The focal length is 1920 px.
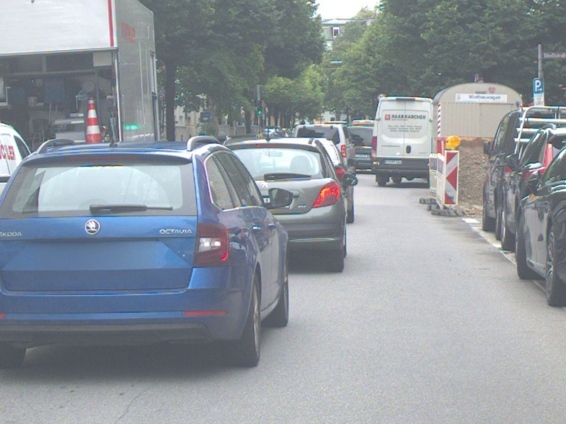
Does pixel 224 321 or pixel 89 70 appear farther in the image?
pixel 89 70

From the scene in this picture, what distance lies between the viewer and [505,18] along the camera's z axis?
60.9 m

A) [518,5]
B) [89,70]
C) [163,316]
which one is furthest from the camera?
[518,5]

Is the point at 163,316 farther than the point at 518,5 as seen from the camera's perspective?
No

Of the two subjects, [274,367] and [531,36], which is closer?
[274,367]

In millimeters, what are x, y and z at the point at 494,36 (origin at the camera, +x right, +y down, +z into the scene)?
(6700, -5521, 60707)

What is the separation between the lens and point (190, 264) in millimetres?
11045

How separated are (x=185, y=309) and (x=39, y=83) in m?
21.2

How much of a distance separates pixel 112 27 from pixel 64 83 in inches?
99.6

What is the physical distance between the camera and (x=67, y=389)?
11.3m

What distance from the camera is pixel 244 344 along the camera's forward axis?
37.4 ft

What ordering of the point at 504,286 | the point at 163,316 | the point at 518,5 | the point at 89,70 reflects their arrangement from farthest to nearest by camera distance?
the point at 518,5 → the point at 89,70 → the point at 504,286 → the point at 163,316

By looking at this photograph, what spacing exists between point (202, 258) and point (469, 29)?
50.4 meters

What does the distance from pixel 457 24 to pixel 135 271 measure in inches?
1993

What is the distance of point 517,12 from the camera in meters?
60.9

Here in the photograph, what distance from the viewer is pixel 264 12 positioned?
5896 cm

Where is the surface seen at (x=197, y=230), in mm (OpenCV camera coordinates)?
(-490, 108, 11042)

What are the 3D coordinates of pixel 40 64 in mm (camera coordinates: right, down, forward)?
(-4022, -2432, 31717)

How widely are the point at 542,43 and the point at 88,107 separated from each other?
3276 centimetres

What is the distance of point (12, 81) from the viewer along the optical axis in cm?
2972

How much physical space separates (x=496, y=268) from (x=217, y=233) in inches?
424

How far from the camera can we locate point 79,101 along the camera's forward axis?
31577mm

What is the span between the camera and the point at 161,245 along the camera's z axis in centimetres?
1102
